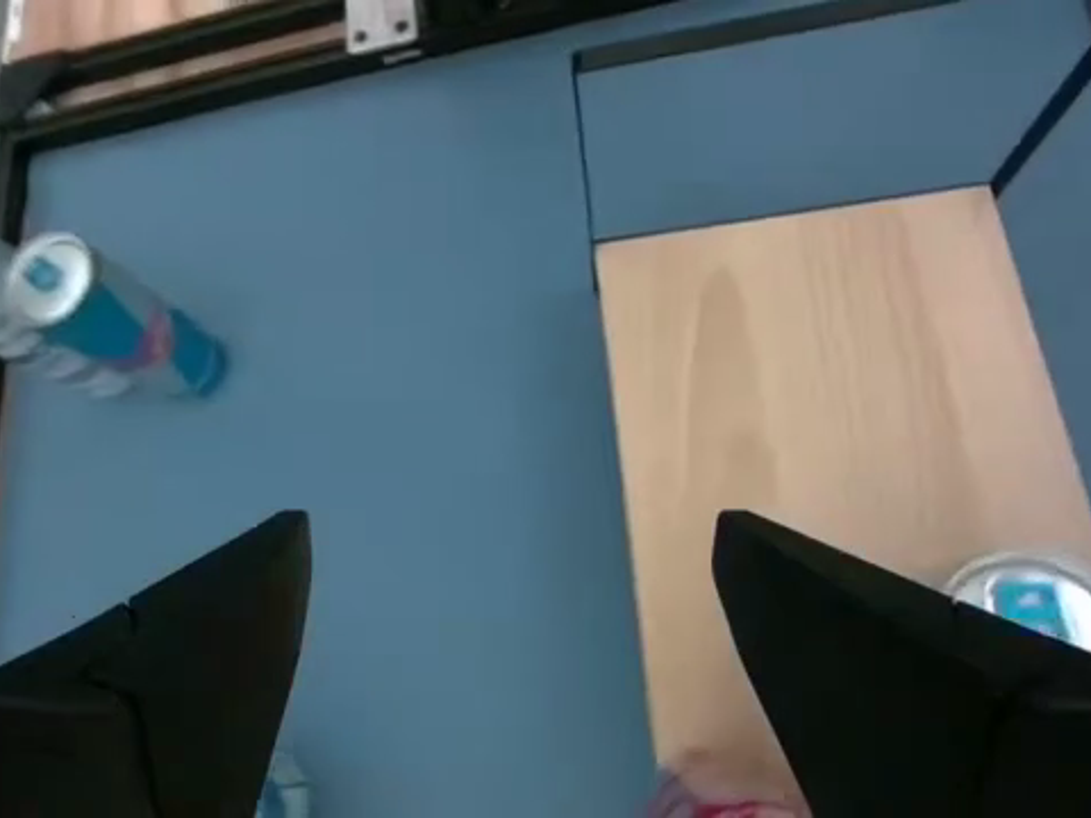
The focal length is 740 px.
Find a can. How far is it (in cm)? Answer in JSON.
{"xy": [98, 316], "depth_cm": 38.5}
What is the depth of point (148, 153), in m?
0.558
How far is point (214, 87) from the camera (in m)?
0.544
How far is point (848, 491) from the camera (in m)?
0.339
